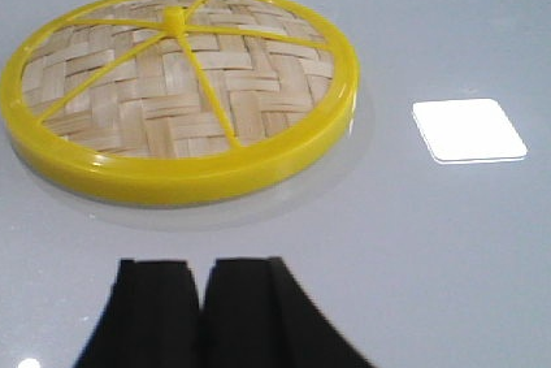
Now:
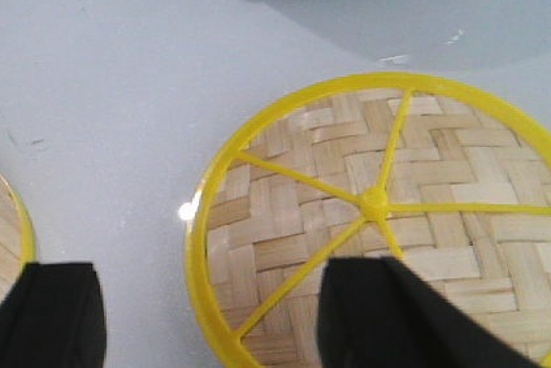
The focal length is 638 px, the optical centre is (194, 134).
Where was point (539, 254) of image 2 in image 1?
[301, 63]
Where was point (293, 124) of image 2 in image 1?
[117, 5]
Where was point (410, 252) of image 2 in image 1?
[198, 53]
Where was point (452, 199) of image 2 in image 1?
[237, 28]
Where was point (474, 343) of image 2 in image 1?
on the gripper
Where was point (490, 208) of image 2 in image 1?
[266, 36]
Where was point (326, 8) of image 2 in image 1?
out of view
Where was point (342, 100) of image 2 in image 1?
out of view
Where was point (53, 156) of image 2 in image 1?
out of view
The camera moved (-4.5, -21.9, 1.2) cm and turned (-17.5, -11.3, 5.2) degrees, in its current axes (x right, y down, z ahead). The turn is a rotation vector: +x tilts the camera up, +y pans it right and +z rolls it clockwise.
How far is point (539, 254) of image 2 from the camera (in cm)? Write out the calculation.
Match in image 1: (301, 63)
Lens distortion: small
With the camera's turn undone = (301, 63) rotated by (17.5, 11.3, -5.2) degrees = (436, -177)
Parallax in y = -177 - 254 = -431 px
Pixels from centre = -177 - 134 = -311 px
Depth = (focal length × move down - pixels from centre × move ahead) / parallax = (638 × (-21.9) - (-311) × 1.2) / (-431) = (-13972.2 - (-373.2)) / (-431) = -13599 / (-431) = 31.6 cm
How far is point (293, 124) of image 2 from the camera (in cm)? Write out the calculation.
Match in image 1: (117, 5)
Lens distortion: small
With the camera's turn undone = (117, 5) rotated by (17.5, 11.3, -5.2) degrees = (220, -214)
Parallax in y = -214 - 124 = -338 px
Pixels from centre = -214 - 134 = -348 px
Depth = (focal length × move down - pixels from centre × move ahead) / parallax = (638 × (-21.9) - (-348) × 1.2) / (-338) = (-13972.2 - (-417.6)) / (-338) = -13554.6 / (-338) = 40.1 cm
